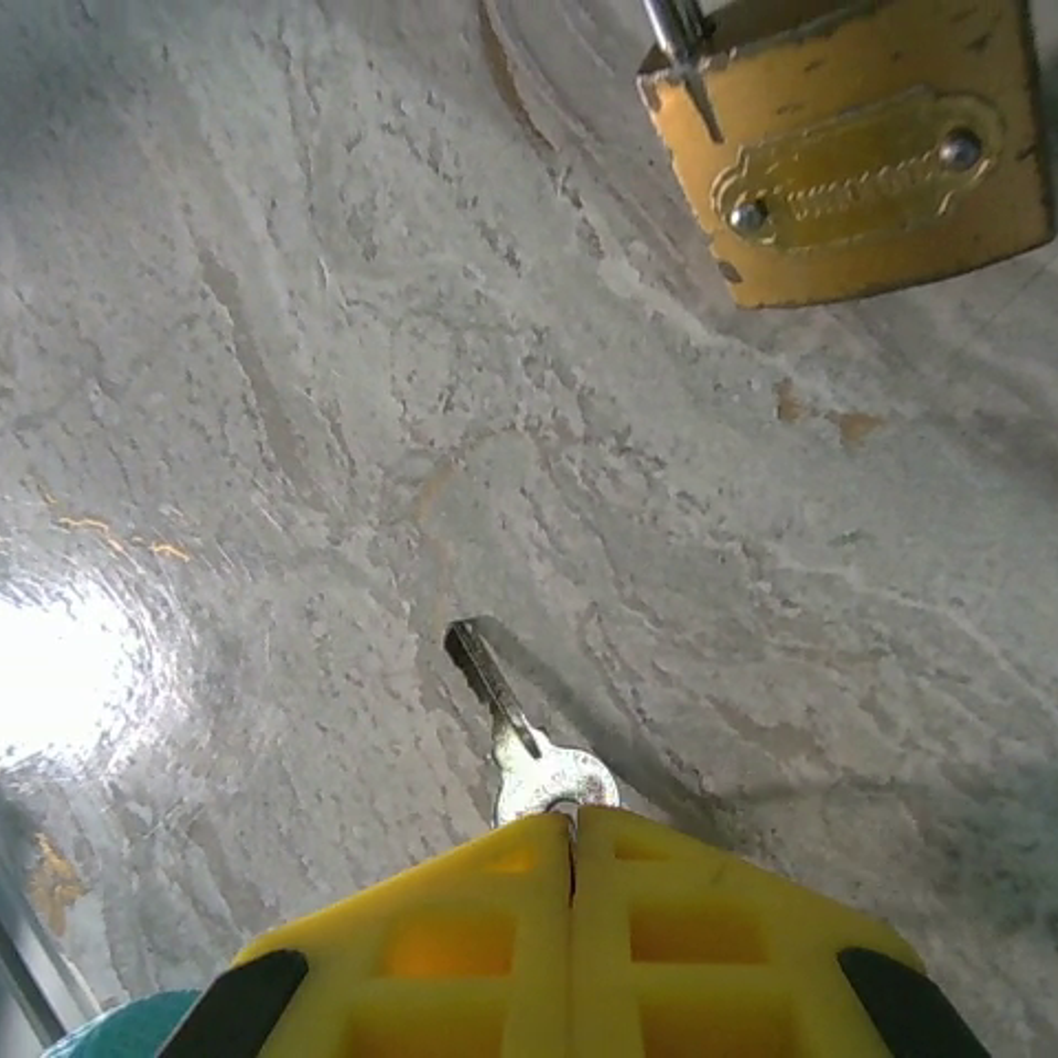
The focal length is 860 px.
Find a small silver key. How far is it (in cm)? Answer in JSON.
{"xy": [519, 730], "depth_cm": 11.2}
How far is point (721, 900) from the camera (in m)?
0.071
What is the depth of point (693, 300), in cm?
9.8
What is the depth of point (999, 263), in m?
0.082
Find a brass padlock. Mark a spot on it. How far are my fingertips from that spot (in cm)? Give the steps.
Where the fingertips would meet: pixel (572, 856), depth ≈ 9.3 cm
Brass padlock: pixel (851, 144), depth ≈ 7.0 cm
Ahead = object depth - fingertip depth = 7.0 - 9.3 = -2.3 cm
Right of the fingertips ≈ 2.3 cm
Down from the fingertips ≈ -6.7 cm
Distance = √(ahead² + right² + down²) = √((-2.3)² + 2.3² + (-6.7)²) = 7.4 cm
